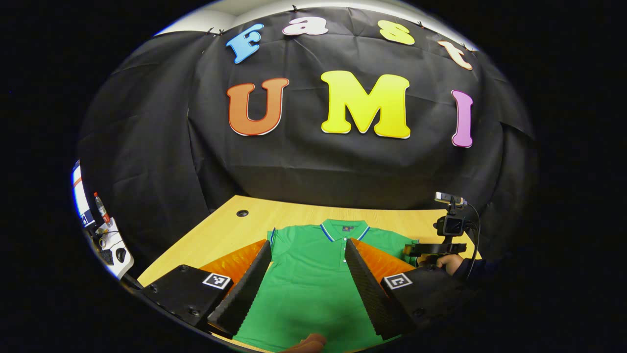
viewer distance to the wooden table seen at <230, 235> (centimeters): 44
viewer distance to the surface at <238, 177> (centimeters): 68
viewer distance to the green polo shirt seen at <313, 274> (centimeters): 32
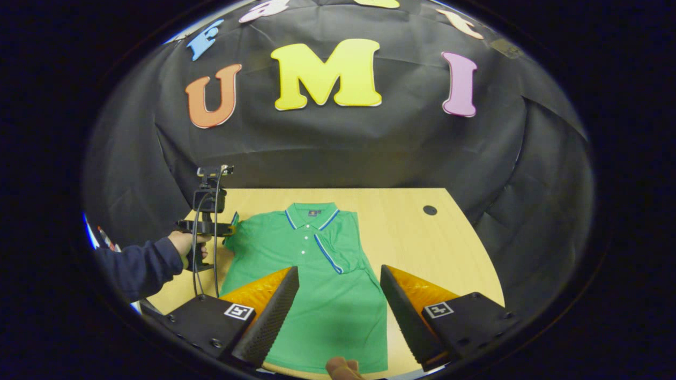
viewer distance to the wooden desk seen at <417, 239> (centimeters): 45
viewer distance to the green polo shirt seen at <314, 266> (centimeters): 38
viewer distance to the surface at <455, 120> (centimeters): 48
